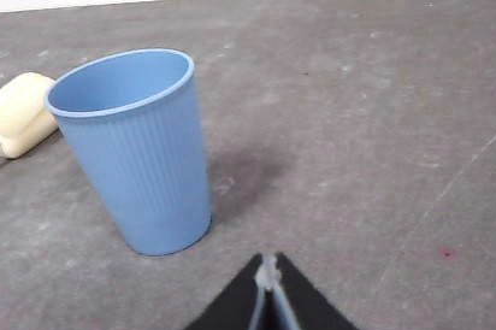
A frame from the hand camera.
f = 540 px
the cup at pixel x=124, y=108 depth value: 0.254 m
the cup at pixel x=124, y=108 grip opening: 0.068 m
